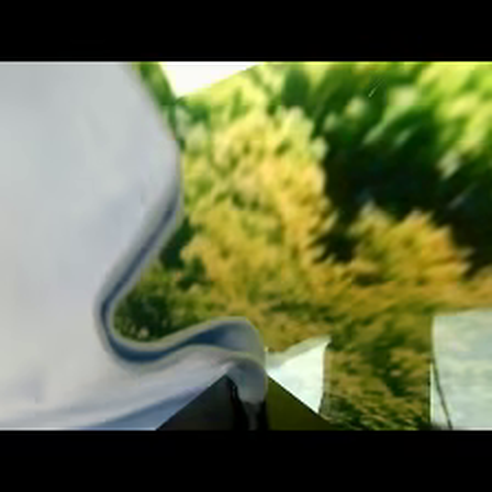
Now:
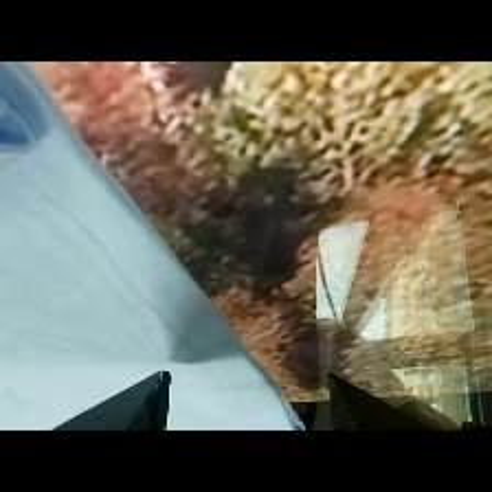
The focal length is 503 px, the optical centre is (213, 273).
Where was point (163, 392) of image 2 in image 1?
on the gripper
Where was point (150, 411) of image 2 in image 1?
on the gripper
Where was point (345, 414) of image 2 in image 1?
on the gripper
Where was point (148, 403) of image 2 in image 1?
on the gripper
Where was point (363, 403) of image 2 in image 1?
on the gripper
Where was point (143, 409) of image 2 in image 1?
on the gripper
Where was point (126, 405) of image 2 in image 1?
on the gripper
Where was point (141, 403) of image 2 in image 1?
on the gripper
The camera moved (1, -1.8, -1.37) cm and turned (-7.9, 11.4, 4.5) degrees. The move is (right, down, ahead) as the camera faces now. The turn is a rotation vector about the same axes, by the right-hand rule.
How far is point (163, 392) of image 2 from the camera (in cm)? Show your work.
Same point in image 1: it moves with the camera, so can't triangulate
Depth ≈ 15.5 cm
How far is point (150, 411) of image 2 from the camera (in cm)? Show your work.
Same point in image 1: it moves with the camera, so can't triangulate
Depth ≈ 14.0 cm
